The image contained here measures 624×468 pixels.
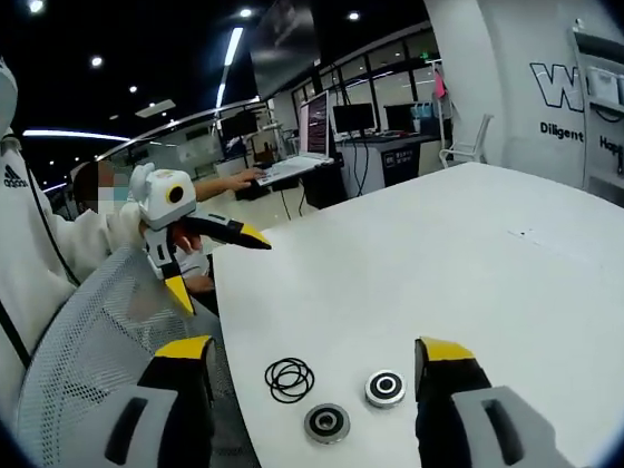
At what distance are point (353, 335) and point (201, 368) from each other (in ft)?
0.70

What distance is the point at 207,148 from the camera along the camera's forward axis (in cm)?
465.9

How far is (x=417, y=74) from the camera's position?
2733 millimetres

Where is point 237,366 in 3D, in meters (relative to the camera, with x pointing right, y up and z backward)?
(-0.094, -0.170, -0.258)

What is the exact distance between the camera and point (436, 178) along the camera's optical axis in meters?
0.78

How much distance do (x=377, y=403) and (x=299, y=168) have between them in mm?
718

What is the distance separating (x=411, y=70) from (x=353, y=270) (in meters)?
3.82

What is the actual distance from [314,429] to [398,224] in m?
0.46

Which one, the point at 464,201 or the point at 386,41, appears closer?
the point at 464,201

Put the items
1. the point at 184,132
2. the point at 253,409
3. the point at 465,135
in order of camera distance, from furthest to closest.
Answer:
1. the point at 184,132
2. the point at 465,135
3. the point at 253,409

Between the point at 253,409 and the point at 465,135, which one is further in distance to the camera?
the point at 465,135

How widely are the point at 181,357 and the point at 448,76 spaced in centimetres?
276.9

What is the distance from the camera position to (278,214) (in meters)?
2.90

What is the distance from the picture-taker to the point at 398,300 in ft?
1.03

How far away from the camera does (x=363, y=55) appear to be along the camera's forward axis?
3351 mm

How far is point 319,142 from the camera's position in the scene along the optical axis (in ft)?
2.60

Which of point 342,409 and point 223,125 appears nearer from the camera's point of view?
point 342,409

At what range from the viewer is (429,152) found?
2166mm

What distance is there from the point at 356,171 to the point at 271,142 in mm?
2612

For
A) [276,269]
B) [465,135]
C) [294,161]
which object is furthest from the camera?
[465,135]

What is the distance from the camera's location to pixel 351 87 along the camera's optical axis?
4.09 m

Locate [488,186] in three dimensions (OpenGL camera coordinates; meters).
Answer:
(0.598, 0.157, -0.624)

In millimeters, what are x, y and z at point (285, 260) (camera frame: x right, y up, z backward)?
(-53, -53, -476)
